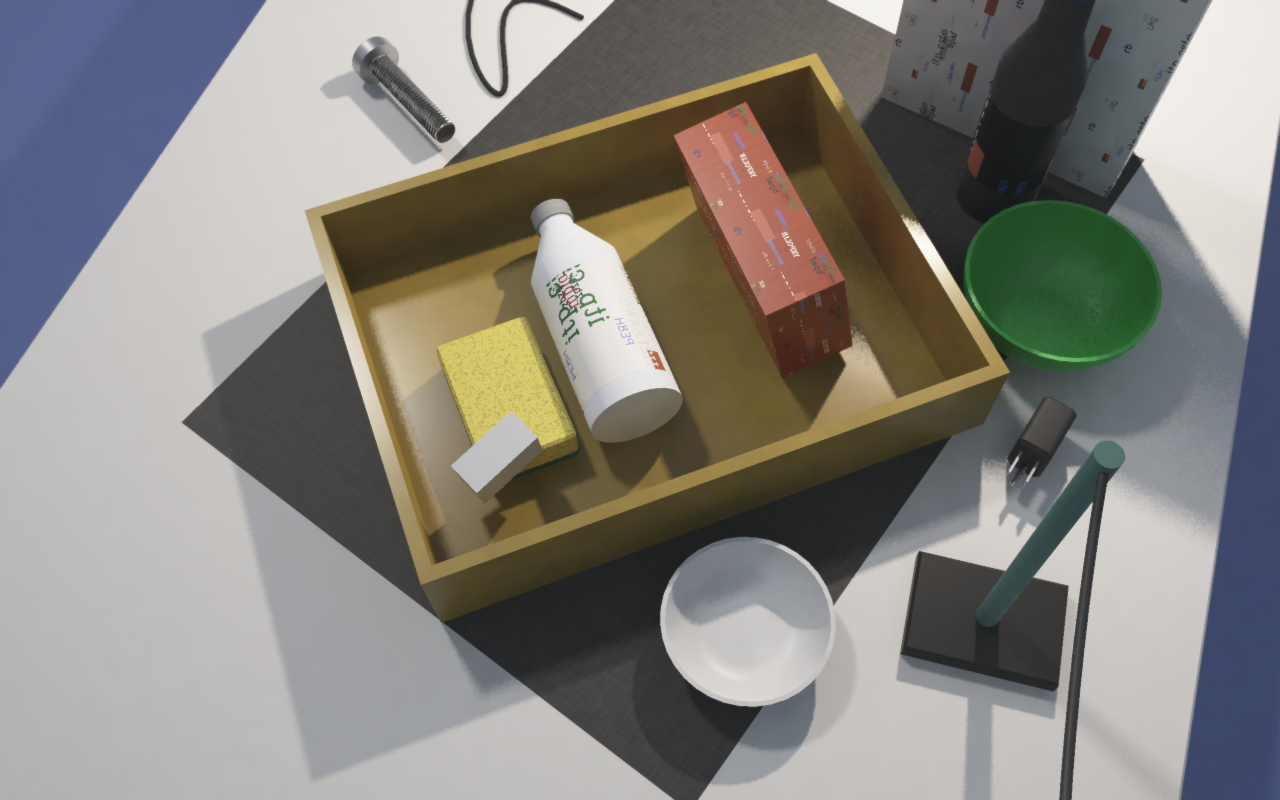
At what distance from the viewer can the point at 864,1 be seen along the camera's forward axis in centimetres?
105.0

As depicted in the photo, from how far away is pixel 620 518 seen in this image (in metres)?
0.757

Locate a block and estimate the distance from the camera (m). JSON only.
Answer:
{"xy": [497, 457], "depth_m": 0.779}

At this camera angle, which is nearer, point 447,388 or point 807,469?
point 807,469

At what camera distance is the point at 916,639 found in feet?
2.524

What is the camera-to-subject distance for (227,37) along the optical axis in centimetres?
200.8

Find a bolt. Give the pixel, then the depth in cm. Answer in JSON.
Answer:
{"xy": [386, 72], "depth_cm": 98.6}

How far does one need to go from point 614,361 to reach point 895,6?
0.462 metres

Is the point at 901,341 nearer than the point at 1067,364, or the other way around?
the point at 1067,364

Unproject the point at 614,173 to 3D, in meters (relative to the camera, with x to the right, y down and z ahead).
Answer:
(-0.020, -0.176, 0.942)

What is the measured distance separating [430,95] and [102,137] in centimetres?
113.9

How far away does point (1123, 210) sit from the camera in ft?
3.088

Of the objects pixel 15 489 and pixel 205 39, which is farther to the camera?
pixel 205 39

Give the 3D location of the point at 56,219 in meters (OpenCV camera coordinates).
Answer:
(-0.886, -0.274, 1.839)

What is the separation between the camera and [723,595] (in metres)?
0.797

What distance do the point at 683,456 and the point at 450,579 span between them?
0.636 ft

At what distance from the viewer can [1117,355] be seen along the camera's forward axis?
2.694 ft

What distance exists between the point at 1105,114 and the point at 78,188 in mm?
1560

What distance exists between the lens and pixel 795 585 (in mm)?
788
